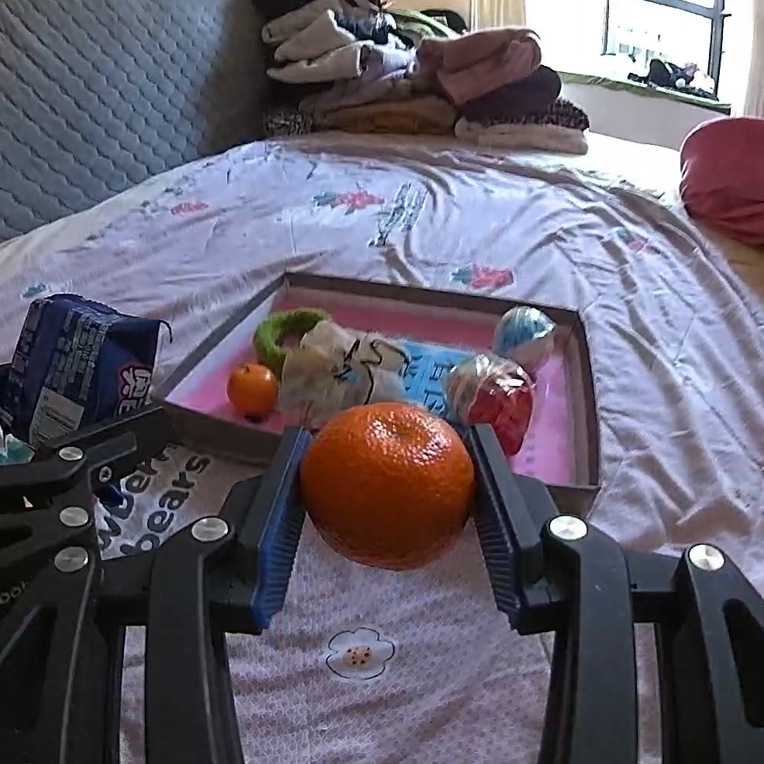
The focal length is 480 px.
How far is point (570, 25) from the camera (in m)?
2.78
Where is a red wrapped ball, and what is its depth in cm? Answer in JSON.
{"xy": [500, 402], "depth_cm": 29.3}
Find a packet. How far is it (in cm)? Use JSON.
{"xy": [82, 375], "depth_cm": 12.9}
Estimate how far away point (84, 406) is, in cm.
12.7
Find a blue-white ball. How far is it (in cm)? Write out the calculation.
Location: (524, 334)
Endpoints: (499, 322), (551, 349)
Span in the image = sqrt((551 - 499)^2 + (349 - 322)^2) = 59 px
Physical span ≈ 4.6 cm
Distance = focal length * physical span / span in the image = 480 * 4.6 / 59 = 37.4 cm
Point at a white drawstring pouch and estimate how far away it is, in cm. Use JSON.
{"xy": [338, 375], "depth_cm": 33.0}
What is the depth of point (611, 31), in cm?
273.2
